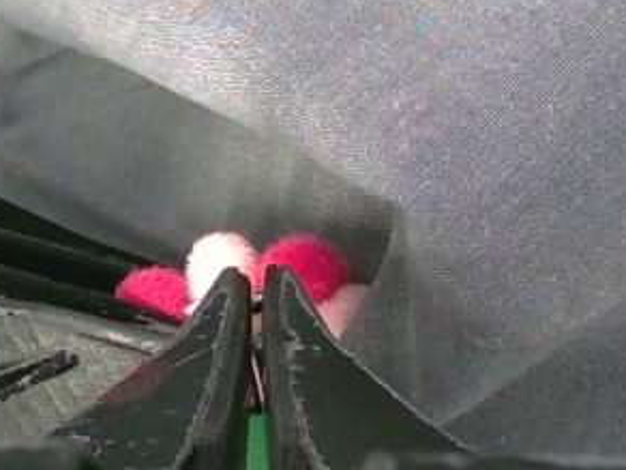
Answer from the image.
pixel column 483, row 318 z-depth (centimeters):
13.0
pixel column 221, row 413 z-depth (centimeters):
8.7
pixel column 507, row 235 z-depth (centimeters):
12.5
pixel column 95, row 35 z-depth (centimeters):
16.8
